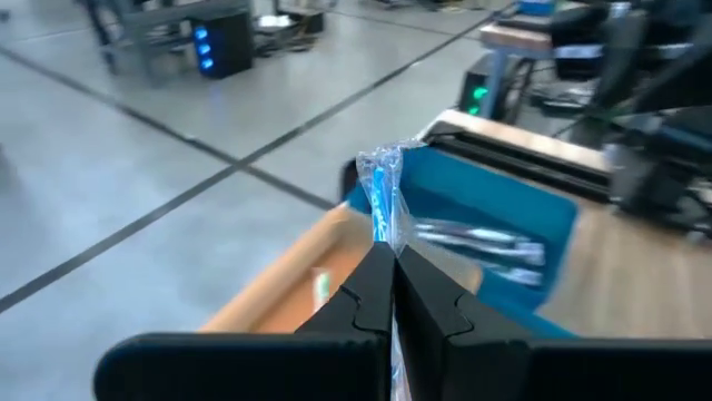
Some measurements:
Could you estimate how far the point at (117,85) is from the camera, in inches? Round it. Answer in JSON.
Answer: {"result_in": 118}
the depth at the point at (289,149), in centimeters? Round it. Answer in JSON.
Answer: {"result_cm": 231}
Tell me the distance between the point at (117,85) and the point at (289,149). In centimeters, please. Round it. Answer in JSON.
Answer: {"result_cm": 186}
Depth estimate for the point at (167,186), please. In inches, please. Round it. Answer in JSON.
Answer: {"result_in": 77}
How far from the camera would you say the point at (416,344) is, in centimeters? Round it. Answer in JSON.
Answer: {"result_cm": 8}
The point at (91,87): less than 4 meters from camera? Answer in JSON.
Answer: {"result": true}
